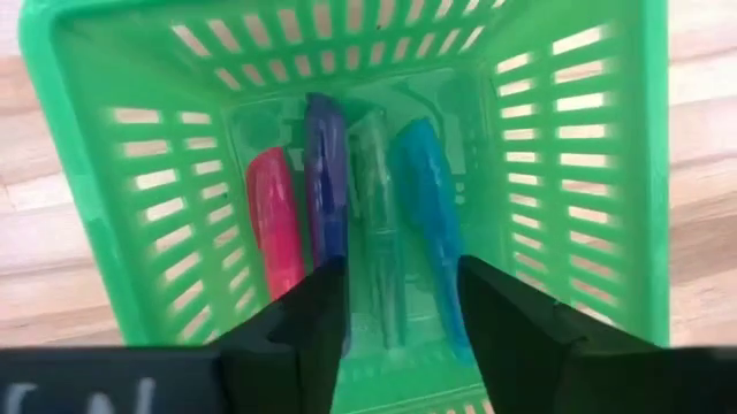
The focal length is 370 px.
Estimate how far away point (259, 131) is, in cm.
12.2
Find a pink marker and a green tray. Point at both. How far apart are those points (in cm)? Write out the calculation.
Pink marker: pixel (272, 207), depth ≈ 11.7 cm
Green tray: pixel (175, 78), depth ≈ 9.1 cm
Difference in the image plane ≈ 3.6 cm
Depth difference = 11.7 - 9.1 = 2.6 cm
Distance = √(difference in the image plane² + depth difference²) = √(3.6² + 2.6²) = 4.4 cm
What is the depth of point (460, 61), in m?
0.121
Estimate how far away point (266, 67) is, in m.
0.099
